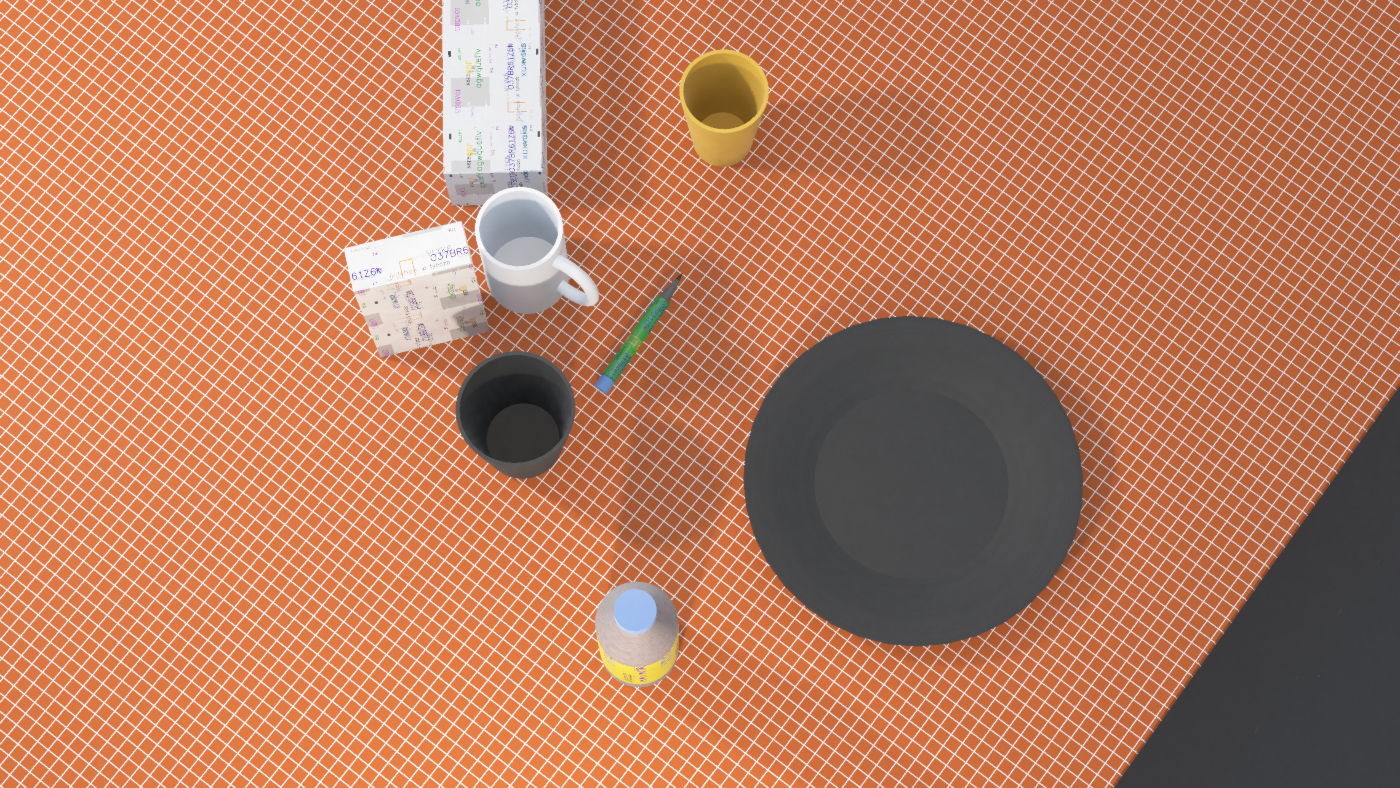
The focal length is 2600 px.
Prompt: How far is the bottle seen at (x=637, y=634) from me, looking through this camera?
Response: About 6.0ft.

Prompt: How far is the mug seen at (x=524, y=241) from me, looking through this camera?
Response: About 6.7ft.

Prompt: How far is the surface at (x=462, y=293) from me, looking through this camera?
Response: About 6.4ft.

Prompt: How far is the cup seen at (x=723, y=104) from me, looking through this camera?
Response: About 6.8ft.

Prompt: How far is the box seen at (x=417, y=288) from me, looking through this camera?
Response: About 6.2ft.

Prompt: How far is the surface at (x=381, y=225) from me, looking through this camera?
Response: About 6.8ft.

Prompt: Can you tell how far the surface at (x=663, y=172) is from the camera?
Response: 6.8ft from the camera.

